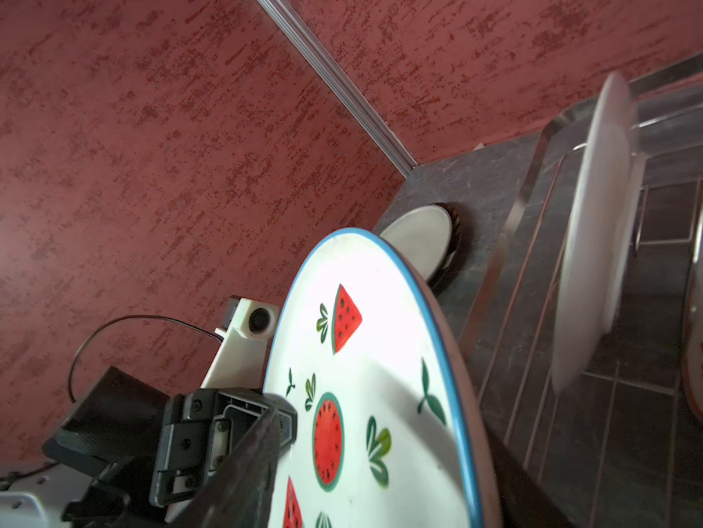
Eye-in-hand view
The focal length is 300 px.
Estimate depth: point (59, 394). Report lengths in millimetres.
553 mm

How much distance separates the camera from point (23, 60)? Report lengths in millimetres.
491 mm

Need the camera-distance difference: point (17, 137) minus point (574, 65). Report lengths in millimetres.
119 mm

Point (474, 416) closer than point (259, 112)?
yes

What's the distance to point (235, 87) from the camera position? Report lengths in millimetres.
619 mm

